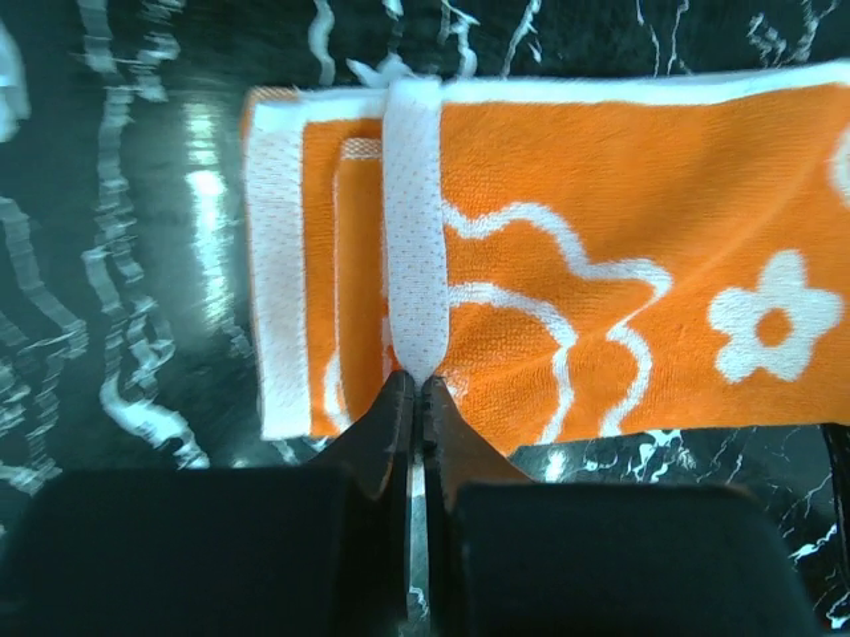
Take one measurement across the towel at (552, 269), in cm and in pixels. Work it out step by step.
Actual size ~ 12.1 cm
Opposite edges: (545, 80), (559, 440)
Apparent size = sqrt((559 - 545)**2 + (440 - 80)**2) = 360 px
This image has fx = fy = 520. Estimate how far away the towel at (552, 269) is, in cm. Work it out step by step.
Depth = focal length * actual size / apparent size = 520 * 12.1 / 360 = 17.5 cm
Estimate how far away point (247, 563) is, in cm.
3.6
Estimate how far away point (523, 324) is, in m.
0.159
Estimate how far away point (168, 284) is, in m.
0.175
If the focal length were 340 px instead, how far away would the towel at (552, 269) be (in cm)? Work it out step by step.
Depth = focal length * actual size / apparent size = 340 * 12.1 / 360 = 11.4 cm
